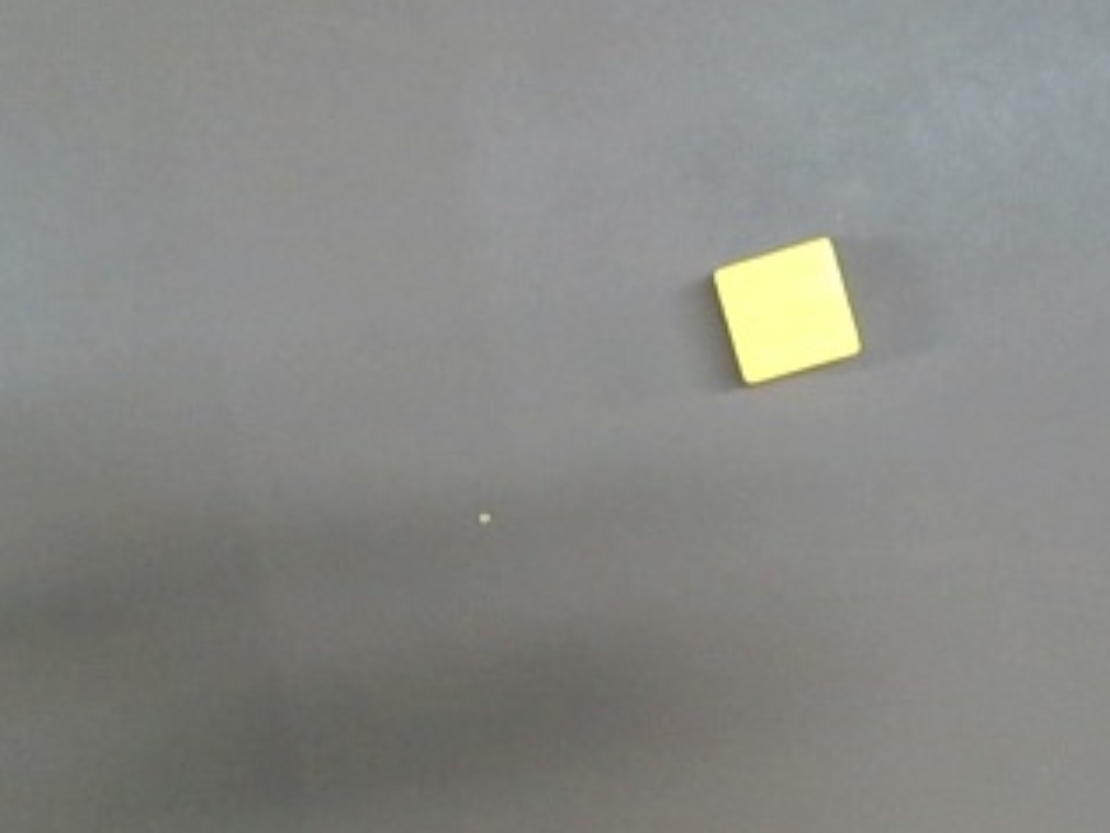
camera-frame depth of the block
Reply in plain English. Depth: 56.3 centimetres.
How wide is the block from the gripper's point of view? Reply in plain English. Something like 5.4 centimetres.
